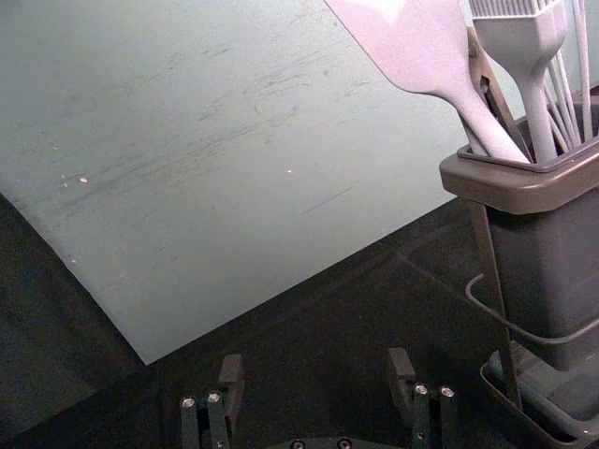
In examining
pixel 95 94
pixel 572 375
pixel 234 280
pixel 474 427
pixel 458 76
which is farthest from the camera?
pixel 234 280

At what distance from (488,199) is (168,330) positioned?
701mm

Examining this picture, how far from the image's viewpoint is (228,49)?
611mm

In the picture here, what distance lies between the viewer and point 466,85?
0.166m

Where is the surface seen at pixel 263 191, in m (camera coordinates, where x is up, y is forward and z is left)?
(0.053, 0.705, 0.072)

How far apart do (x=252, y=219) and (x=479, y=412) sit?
0.527m

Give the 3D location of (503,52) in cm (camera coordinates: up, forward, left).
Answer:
(7.0, 15.4, -8.5)

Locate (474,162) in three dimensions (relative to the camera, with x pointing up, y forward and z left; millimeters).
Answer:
(28, 181, -86)

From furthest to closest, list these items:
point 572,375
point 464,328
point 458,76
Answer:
point 464,328, point 572,375, point 458,76

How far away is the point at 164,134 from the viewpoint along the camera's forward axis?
619 millimetres

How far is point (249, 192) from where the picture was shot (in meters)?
0.697

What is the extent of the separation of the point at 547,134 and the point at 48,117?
0.647 metres

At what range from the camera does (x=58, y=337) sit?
59.3cm

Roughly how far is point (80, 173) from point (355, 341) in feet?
1.699

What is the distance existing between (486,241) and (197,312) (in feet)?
2.128

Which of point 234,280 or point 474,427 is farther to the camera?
point 234,280

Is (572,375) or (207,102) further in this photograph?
(207,102)

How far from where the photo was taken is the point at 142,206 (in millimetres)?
644

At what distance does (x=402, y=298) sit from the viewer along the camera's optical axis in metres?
0.366

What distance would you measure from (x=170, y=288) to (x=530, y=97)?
2.208 ft

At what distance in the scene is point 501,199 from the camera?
0.158m

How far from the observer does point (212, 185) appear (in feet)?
2.202

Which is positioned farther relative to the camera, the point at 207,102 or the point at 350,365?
the point at 207,102
